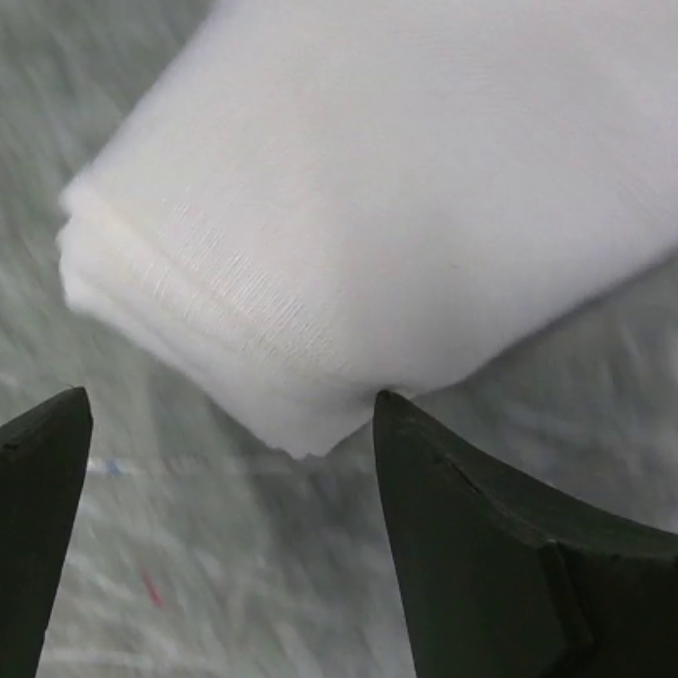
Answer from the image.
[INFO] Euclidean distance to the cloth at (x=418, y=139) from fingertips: 70 millimetres
